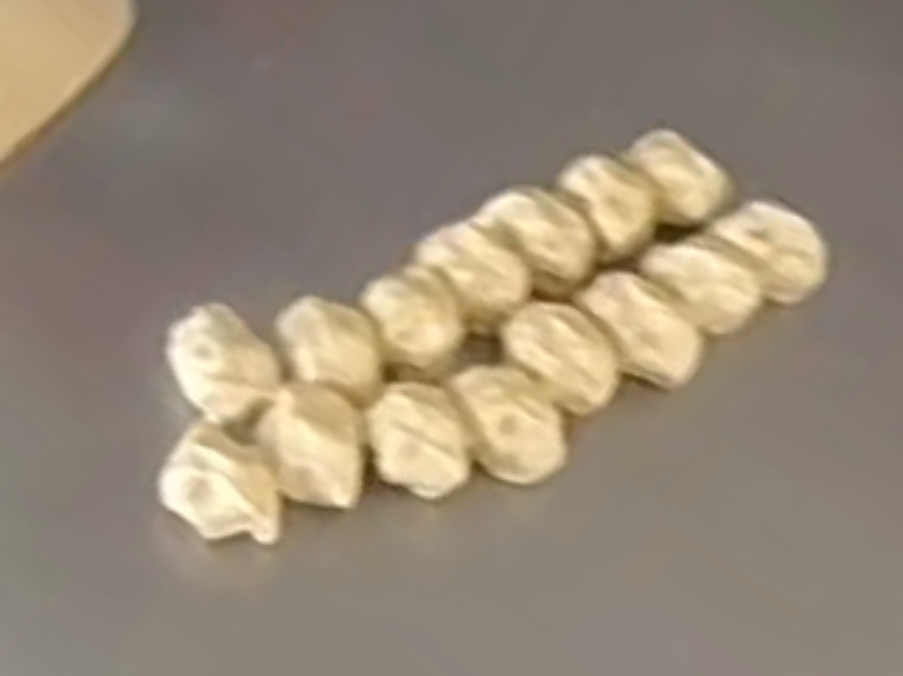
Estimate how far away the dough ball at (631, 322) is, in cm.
78.5
